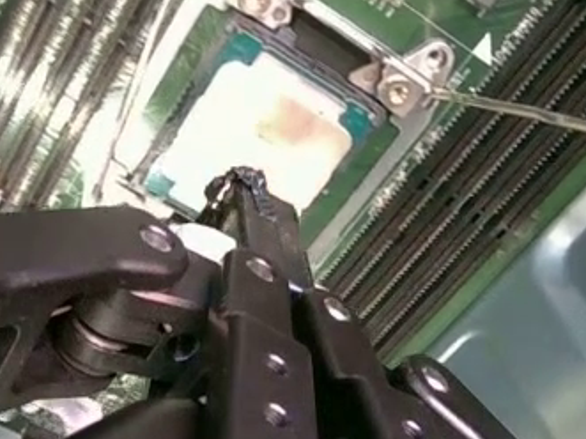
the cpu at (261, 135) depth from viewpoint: 19.8 centimetres
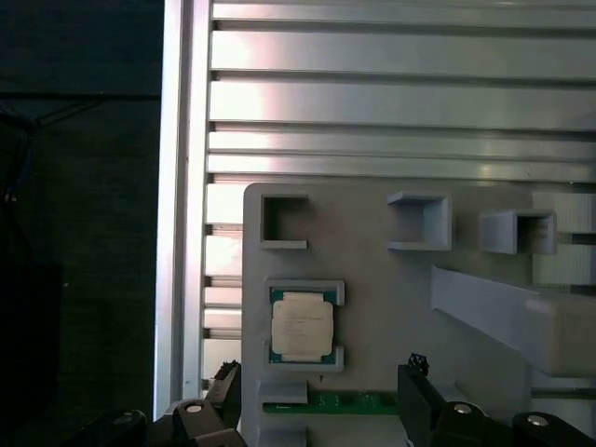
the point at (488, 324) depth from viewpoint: 19.6 centimetres
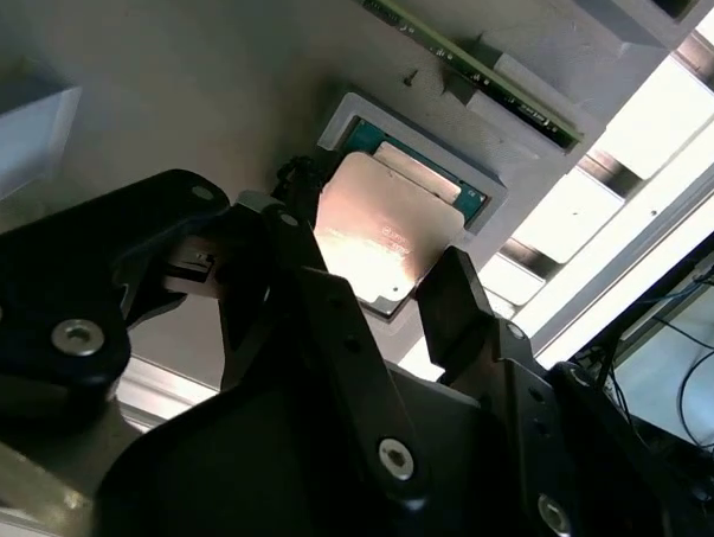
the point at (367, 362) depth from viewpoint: 8.0 centimetres
